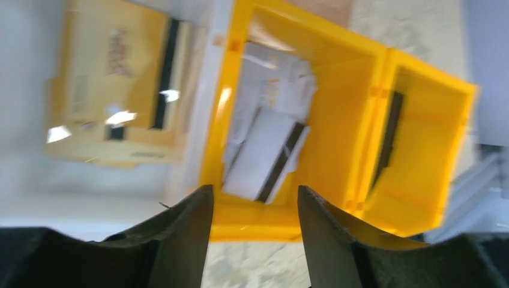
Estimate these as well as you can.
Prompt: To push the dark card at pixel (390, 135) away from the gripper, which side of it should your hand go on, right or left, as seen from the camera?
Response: left

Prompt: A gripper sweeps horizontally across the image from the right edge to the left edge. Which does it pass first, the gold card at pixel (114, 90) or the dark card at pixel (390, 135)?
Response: the dark card

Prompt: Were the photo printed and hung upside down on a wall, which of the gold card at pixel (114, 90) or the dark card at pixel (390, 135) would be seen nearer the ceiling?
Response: the dark card

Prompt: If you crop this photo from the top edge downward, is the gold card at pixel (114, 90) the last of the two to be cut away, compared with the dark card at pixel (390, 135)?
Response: no

